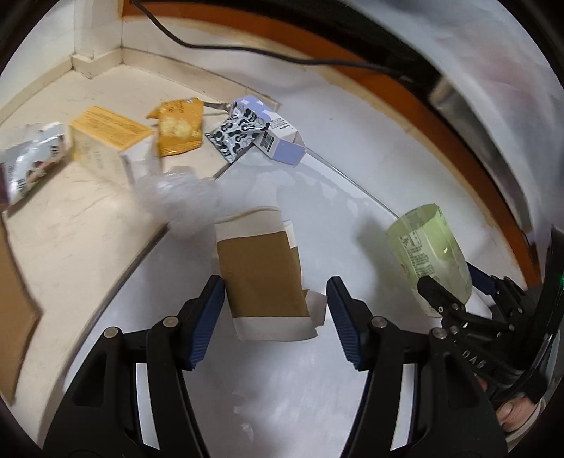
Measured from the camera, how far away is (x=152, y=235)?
0.17 metres

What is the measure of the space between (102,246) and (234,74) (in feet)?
0.87

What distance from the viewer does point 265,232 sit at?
0.401 ft

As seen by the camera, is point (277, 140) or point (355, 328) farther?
point (277, 140)

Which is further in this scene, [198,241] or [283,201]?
[283,201]

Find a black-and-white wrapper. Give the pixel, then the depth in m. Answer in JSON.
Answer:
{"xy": [236, 136], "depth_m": 0.228}

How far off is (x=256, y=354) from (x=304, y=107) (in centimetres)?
27.4

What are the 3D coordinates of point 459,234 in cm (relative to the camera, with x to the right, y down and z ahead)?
(27.7, 1.9, 24.9)

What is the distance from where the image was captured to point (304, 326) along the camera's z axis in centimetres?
10.5

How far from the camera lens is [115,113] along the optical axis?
0.490ft

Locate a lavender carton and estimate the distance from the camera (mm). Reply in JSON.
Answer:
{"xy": [279, 141], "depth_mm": 231}

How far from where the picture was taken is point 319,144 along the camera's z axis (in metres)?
0.28

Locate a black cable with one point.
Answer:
[247, 51]

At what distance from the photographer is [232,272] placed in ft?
0.39

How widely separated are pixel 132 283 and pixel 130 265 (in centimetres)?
1.6

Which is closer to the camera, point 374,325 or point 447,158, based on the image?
point 374,325

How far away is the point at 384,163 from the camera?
24.9 cm

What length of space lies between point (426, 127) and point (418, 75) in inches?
2.43

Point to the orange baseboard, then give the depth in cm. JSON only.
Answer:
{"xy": [400, 95], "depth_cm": 18.0}

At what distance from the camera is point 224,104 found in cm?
25.1

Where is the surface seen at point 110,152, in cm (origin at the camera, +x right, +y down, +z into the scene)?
(-14.1, -5.8, 13.4)

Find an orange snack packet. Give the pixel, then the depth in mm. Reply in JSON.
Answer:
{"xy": [178, 127], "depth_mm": 193}

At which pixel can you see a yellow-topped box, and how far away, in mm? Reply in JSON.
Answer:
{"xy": [106, 139], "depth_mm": 131}
